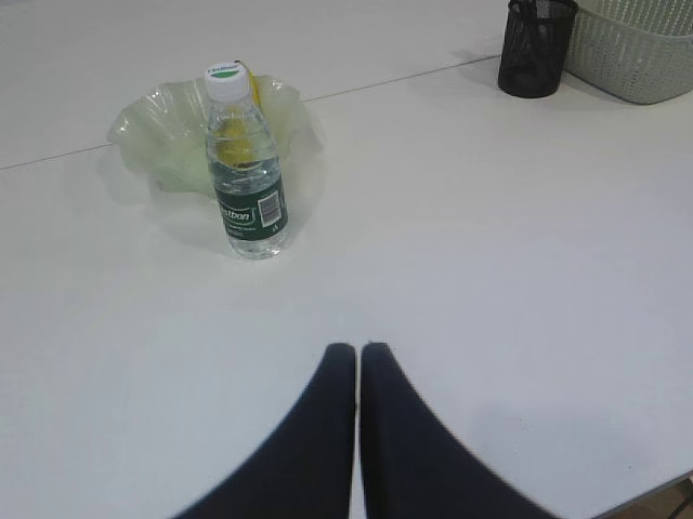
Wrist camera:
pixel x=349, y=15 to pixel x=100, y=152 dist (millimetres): 498
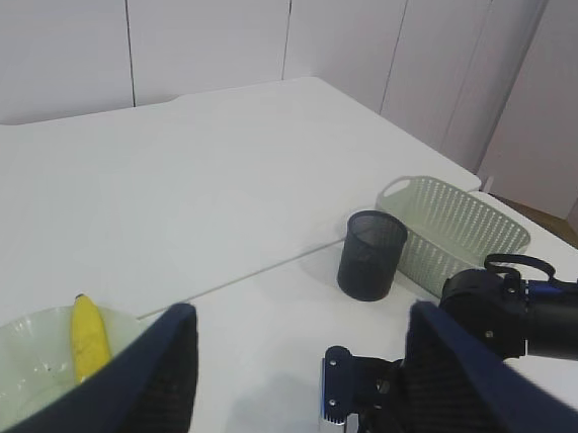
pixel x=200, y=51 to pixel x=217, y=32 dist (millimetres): 56
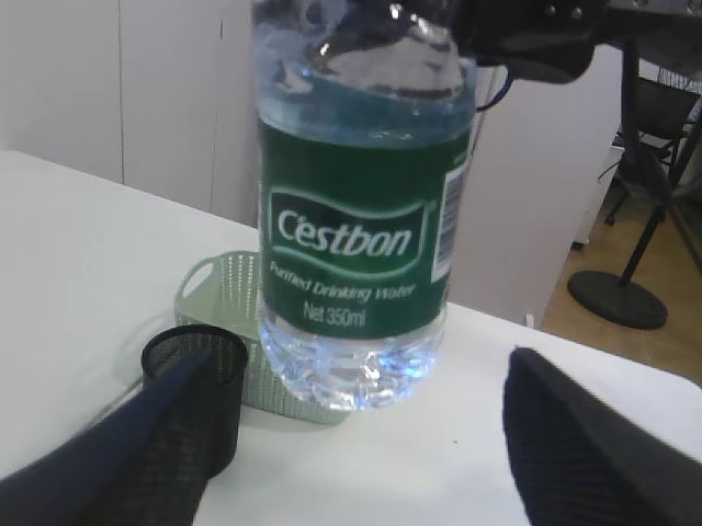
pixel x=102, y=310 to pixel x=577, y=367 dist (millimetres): 579
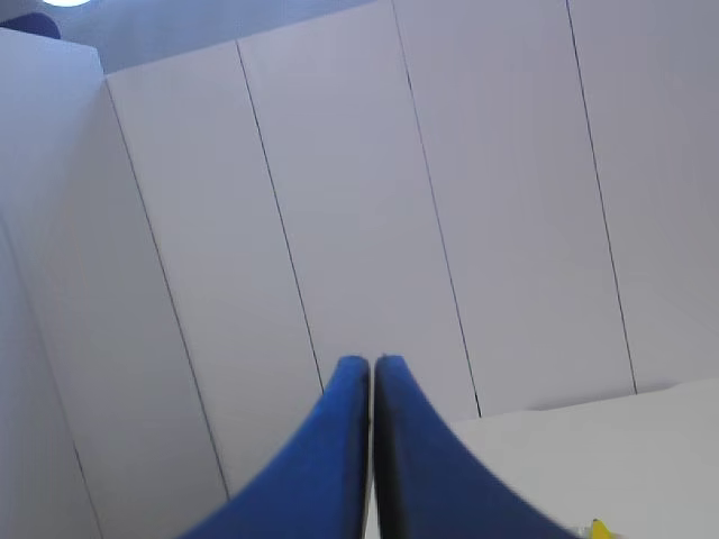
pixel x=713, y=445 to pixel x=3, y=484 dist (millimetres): 1337
